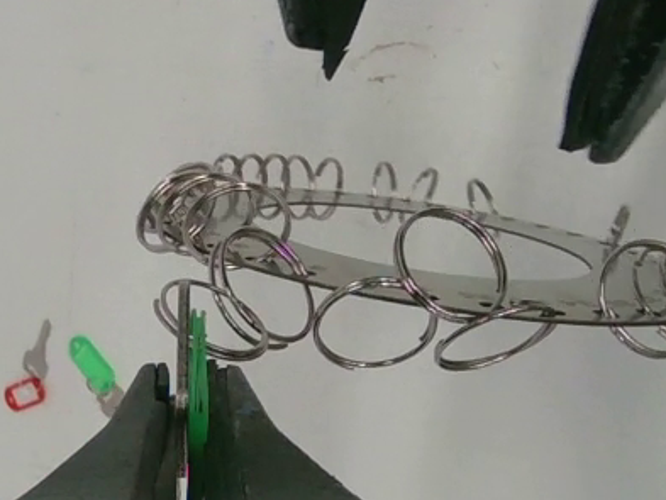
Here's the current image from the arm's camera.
Input: distance from camera to pixel x=0, y=66, in millimetres? Answer in JSON.
Output: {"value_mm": 518}
Input: Which is the closer of the two, pixel x=178, y=99 or pixel x=634, y=446? Answer in JSON.
Output: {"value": "pixel x=634, y=446"}
Input: whats closer to the camera pixel x=66, y=305 or pixel x=487, y=461
Answer in JSON.
Output: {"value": "pixel x=487, y=461"}
Input: Is distance camera to pixel x=368, y=56 smaller than 1000 millimetres? Answer in JSON.
Output: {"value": true}
